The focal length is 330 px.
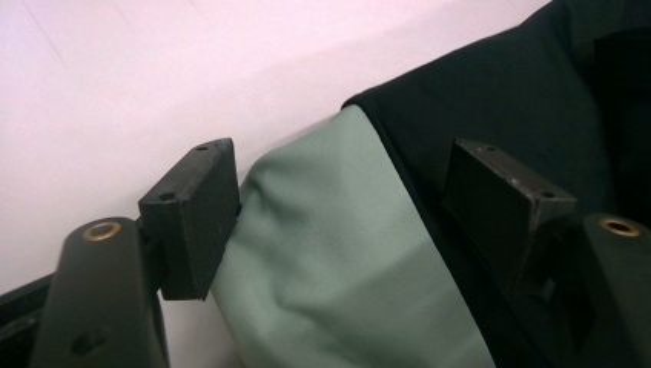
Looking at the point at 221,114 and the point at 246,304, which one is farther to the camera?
the point at 221,114

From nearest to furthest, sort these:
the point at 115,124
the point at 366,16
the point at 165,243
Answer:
the point at 165,243
the point at 115,124
the point at 366,16

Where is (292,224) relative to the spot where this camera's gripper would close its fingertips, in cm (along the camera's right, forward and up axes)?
(-1.6, 0.2, -1.8)

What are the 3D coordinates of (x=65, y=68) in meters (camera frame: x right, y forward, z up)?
(-0.103, 0.130, 0.046)

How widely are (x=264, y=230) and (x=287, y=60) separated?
0.088 meters

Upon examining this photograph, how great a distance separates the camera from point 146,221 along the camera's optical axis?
0.073m

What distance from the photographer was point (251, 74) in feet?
0.488

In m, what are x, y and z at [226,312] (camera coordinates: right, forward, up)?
(-0.029, 0.097, -0.037)

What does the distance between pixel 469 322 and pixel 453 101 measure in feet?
0.326

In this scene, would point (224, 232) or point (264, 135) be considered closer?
point (224, 232)

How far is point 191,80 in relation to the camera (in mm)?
141

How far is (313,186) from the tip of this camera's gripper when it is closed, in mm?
13

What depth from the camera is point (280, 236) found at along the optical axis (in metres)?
0.108

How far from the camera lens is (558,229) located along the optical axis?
0.251ft

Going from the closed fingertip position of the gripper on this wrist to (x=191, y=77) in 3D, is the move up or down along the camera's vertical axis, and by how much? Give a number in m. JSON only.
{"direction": "up", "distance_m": 0.041}

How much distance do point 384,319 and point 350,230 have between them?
2.9 cm

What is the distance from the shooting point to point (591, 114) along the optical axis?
174 millimetres

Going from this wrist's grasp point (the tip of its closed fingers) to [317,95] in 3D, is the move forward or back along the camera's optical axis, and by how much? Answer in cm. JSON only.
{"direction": "forward", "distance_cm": 4.4}

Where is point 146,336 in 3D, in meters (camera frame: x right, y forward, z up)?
(-0.027, 0.049, -0.023)

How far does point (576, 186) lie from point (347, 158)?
120 millimetres

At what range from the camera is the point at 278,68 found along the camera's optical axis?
15.3 cm

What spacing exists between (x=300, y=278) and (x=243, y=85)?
89mm

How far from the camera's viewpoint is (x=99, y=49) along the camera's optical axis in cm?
13.7

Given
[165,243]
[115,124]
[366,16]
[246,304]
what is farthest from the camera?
[366,16]

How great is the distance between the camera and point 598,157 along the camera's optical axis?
0.167 metres

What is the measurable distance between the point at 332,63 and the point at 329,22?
0.028m

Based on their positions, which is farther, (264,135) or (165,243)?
(264,135)
